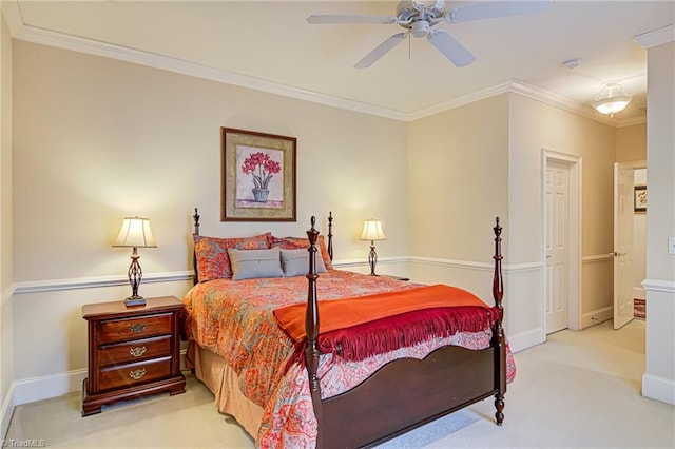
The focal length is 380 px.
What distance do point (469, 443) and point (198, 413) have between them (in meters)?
1.82

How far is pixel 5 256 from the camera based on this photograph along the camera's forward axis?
2602 millimetres

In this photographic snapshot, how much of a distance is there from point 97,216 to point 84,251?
30 cm

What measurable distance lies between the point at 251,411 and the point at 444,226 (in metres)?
3.26

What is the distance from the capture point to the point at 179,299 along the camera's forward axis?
3406 millimetres

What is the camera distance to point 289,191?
4207mm

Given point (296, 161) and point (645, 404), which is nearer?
point (645, 404)

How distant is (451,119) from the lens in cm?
464

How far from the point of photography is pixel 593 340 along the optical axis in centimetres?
437

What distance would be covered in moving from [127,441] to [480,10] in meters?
3.26

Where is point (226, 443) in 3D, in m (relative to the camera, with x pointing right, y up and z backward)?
(-0.68, -1.33, -2.34)

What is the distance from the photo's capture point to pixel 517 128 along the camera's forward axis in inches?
160

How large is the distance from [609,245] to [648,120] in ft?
9.43

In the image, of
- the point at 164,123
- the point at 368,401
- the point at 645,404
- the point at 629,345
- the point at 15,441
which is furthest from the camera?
the point at 629,345

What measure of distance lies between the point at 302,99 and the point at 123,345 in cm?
298

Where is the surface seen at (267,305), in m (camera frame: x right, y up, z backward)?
(-0.43, -0.50, -2.36)

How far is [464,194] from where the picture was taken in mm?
4484

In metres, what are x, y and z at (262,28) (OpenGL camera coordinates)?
(-0.57, 1.47, -2.88)

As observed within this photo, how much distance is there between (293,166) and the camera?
423cm

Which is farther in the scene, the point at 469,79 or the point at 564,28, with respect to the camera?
the point at 469,79

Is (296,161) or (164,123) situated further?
(296,161)

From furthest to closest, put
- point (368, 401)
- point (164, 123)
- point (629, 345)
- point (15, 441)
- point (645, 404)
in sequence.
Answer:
point (629, 345)
point (164, 123)
point (645, 404)
point (15, 441)
point (368, 401)

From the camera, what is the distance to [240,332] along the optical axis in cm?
234
